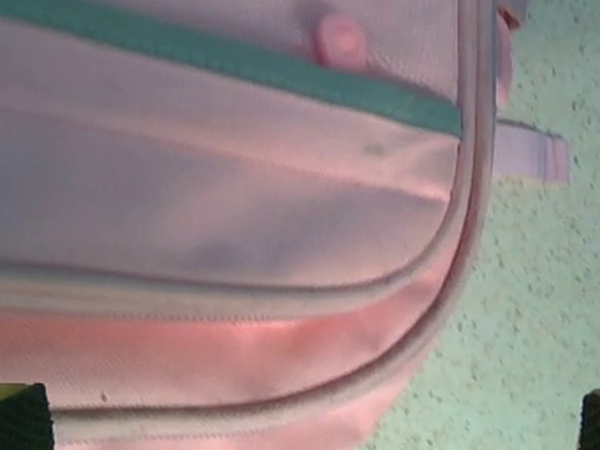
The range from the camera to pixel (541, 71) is thirty-eight centimetres.
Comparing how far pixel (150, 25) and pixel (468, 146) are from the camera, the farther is pixel (468, 146).
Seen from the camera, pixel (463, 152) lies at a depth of nineteen centimetres.
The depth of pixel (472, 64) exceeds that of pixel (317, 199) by three centimetres.
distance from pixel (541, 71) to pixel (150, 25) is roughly twenty-nine centimetres
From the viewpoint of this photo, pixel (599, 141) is forty-one centimetres away.
